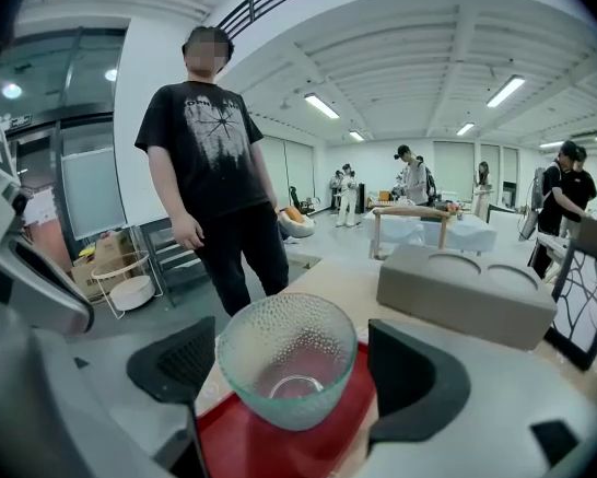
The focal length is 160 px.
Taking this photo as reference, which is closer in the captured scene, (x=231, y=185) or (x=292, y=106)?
(x=231, y=185)

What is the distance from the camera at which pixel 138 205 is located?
5.896 ft

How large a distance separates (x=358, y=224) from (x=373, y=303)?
399.6 centimetres

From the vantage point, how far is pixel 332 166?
5333 millimetres

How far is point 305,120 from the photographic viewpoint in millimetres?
3546

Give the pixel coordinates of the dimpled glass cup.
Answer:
[287,373]

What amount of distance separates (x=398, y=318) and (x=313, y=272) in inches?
7.24

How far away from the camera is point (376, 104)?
9.009 ft

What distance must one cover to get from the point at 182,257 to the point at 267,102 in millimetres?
3028

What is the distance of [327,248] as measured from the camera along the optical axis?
273.3 cm

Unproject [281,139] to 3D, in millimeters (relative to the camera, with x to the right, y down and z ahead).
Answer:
(-431, -2674, 4017)

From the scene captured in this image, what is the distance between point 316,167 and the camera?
16.683 feet

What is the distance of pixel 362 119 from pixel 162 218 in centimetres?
455.8

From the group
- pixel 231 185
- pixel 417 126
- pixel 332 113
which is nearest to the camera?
pixel 231 185

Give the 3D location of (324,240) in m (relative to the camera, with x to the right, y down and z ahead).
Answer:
(0.492, 0.023, 3.142)

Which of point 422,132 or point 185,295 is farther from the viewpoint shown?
point 422,132

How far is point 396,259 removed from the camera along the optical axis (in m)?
0.226

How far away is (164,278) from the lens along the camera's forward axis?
1.398 m
